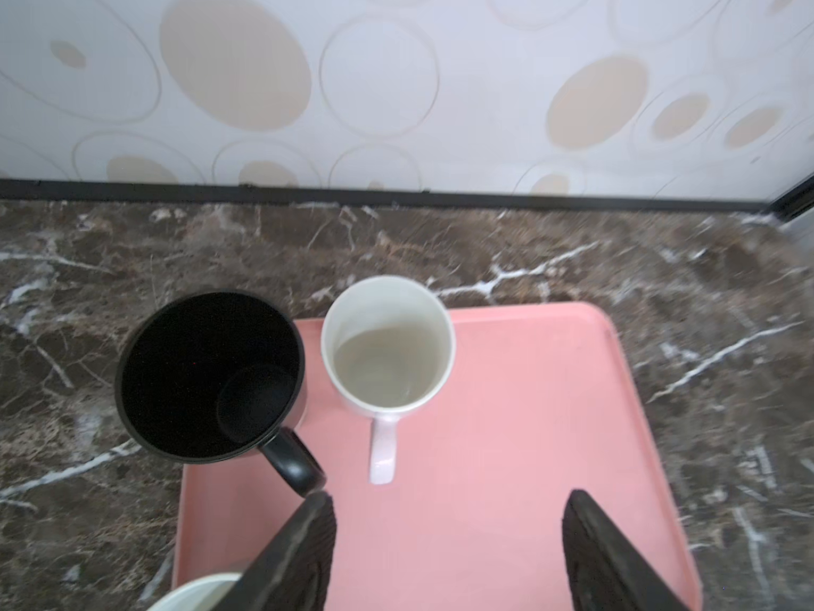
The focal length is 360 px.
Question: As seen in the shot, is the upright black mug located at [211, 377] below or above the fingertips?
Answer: above

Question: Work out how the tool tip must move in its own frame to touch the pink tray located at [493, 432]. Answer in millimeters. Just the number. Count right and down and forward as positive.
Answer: [41, 144, 171]

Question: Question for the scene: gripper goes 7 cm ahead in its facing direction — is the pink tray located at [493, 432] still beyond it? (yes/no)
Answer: yes

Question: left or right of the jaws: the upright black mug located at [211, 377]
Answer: left

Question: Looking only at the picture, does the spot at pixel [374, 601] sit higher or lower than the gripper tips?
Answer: lower

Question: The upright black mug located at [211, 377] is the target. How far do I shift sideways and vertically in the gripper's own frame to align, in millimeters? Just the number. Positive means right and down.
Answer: [-167, 67]

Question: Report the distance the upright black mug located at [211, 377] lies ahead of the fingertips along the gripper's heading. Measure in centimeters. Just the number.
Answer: 14.3

